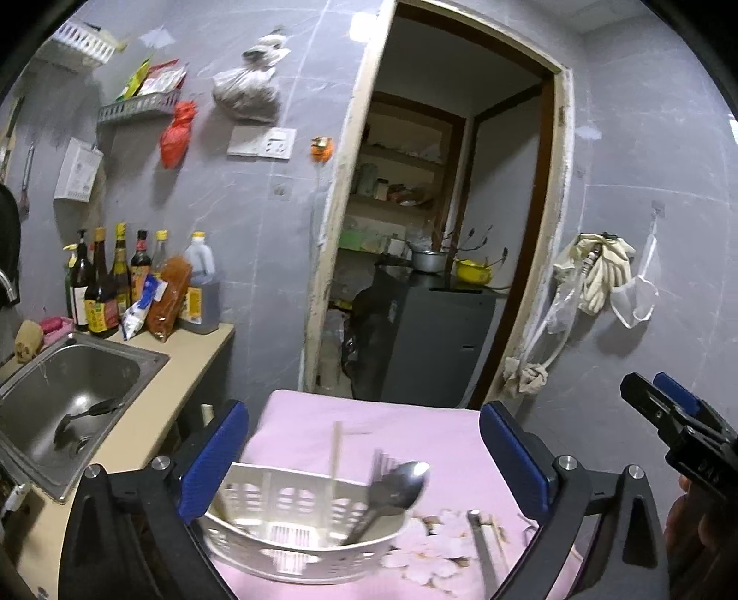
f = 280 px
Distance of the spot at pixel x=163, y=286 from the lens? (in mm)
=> approx. 557 mm
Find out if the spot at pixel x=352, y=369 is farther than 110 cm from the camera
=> yep
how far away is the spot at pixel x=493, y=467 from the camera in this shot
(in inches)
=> approx. 16.7 in
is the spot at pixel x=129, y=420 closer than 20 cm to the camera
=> nope
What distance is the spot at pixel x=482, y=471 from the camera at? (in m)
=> approx. 0.414 m
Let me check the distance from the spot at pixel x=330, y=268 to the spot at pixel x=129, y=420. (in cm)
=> approx. 59.7 cm
